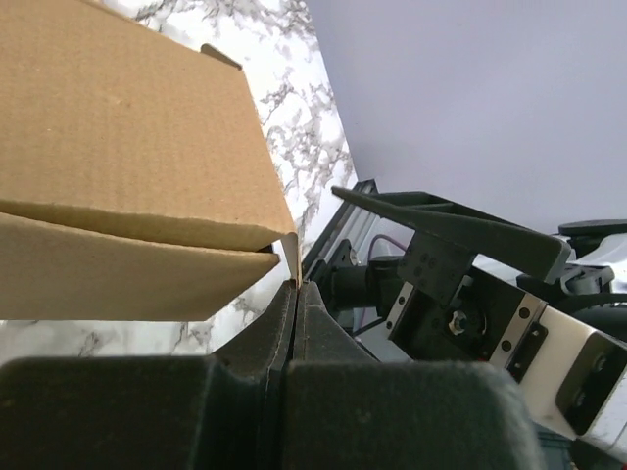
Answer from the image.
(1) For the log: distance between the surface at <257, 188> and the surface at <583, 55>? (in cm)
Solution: roughly 66.7 cm
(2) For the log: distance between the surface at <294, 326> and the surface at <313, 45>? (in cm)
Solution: roughly 64.0 cm
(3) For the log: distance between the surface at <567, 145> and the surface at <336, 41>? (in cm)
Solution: roughly 44.0 cm
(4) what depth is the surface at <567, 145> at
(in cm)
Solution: roughly 65.0 cm
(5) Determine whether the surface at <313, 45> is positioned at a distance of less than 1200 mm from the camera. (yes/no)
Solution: yes
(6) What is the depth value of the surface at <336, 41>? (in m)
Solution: roughly 0.679 m
